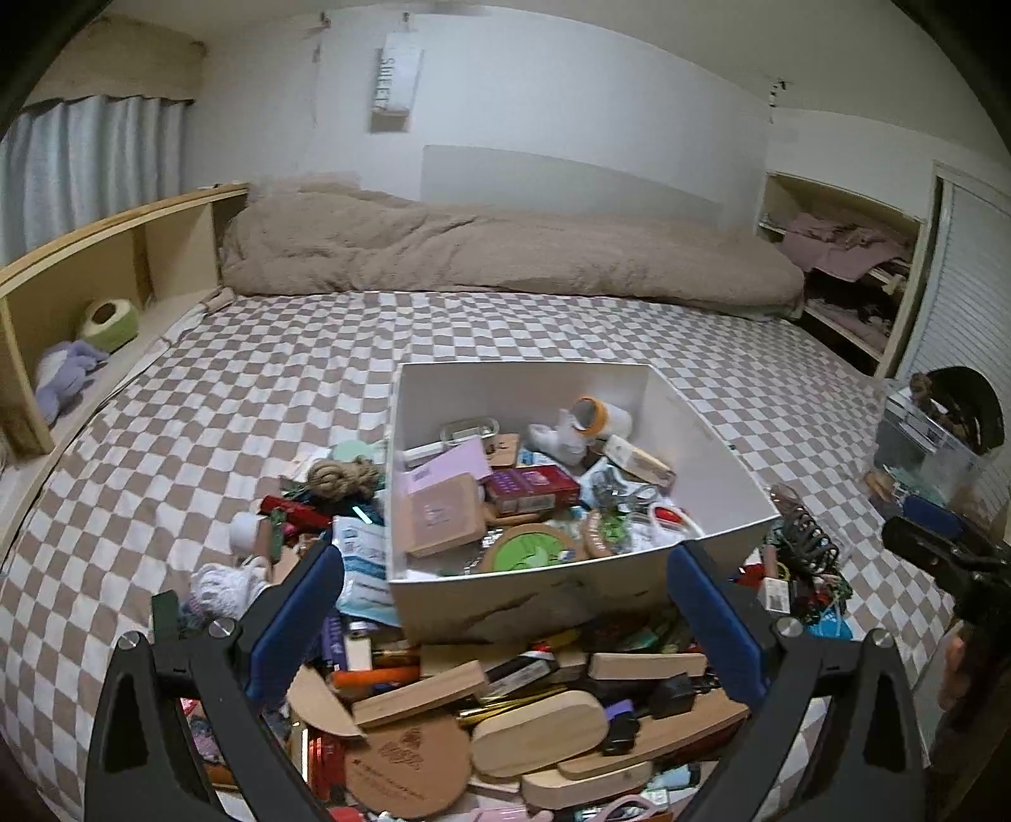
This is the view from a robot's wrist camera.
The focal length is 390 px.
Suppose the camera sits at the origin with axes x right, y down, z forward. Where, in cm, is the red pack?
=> (2.9, 5.2, 36.0)
